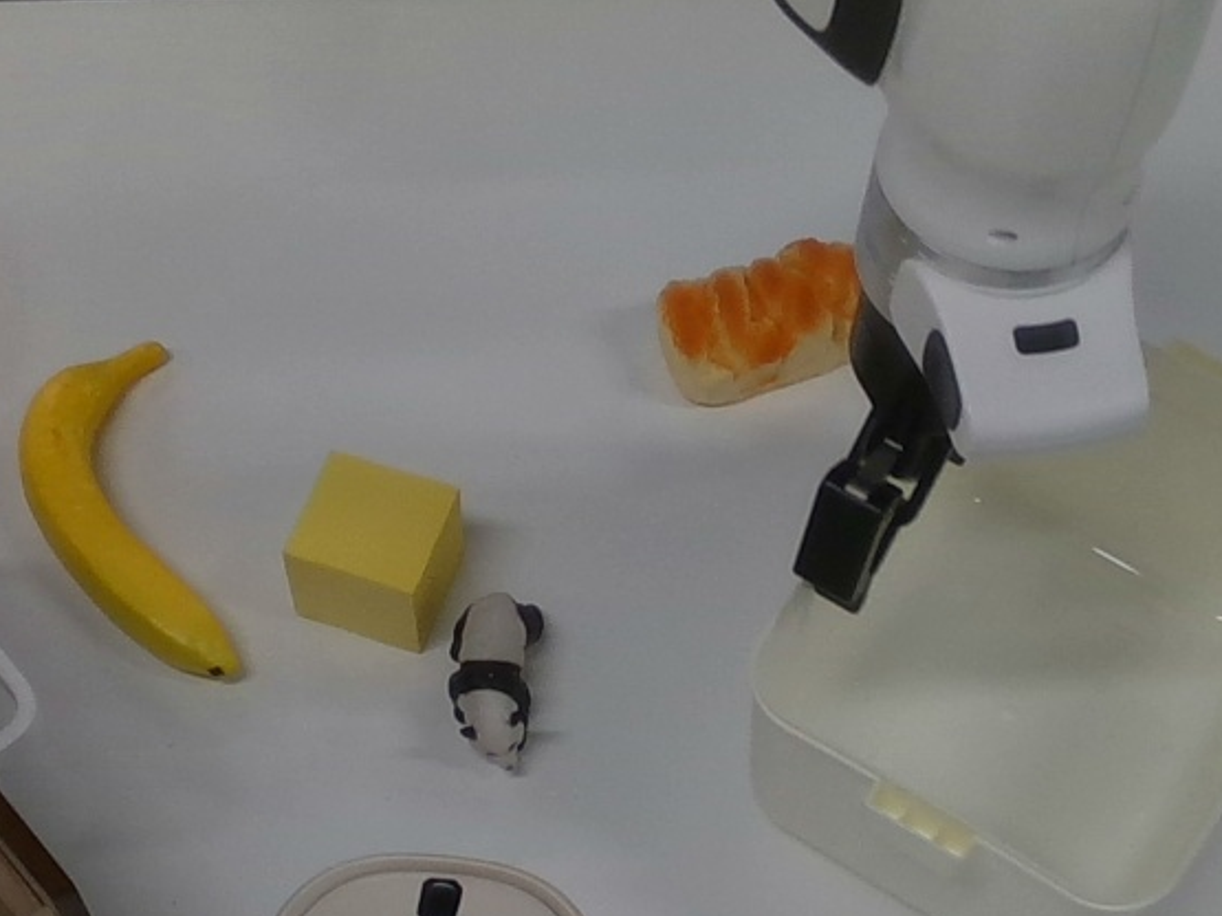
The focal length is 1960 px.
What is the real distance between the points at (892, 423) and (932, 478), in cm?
3.9
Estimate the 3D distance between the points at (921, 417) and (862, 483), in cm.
3.2
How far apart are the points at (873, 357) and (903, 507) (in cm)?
7.4
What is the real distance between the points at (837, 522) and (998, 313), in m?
0.130
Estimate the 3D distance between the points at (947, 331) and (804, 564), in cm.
15.0
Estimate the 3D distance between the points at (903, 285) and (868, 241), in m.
0.027
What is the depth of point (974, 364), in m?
0.635
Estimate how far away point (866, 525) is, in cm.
73.2
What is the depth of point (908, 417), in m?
0.722
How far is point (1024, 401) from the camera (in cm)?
63.4
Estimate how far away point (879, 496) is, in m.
0.726
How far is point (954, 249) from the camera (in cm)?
63.3
